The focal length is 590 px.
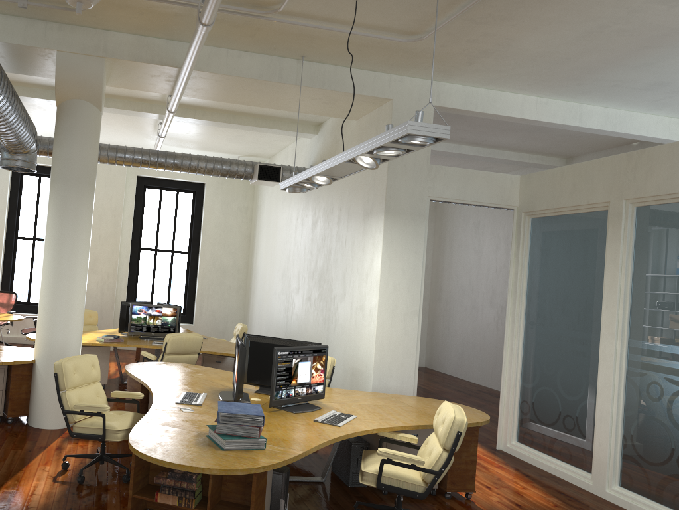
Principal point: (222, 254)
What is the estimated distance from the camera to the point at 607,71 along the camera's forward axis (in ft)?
21.2

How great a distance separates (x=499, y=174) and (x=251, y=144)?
17.0ft

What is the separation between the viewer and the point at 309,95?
718 centimetres

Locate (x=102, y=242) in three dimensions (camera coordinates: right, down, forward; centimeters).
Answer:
(-264, -27, 1296)

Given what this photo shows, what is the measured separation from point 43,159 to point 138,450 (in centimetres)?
1046

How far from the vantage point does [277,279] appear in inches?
444

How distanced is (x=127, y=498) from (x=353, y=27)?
4.86 metres

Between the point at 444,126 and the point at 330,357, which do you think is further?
the point at 330,357

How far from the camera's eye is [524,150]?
10.2 metres

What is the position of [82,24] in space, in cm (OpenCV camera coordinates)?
(-151, -249, 637)

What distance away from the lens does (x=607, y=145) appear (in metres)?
9.44

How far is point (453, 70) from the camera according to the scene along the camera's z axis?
6778mm

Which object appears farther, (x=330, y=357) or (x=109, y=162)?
(x=109, y=162)

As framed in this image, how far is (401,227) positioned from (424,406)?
2202 mm

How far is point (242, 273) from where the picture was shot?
13.8m

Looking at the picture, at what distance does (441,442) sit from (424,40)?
3996mm

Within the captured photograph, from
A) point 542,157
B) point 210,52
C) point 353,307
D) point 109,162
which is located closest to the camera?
point 210,52

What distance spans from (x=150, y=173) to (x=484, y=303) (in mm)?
7808

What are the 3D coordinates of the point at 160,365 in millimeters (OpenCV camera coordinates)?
(-733, 1307, 6962)

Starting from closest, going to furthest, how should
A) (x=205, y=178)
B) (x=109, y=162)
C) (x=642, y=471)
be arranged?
(x=642, y=471) → (x=109, y=162) → (x=205, y=178)

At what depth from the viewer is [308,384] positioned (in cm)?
535

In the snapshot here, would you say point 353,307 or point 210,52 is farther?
point 353,307

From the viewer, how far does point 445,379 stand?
1274cm
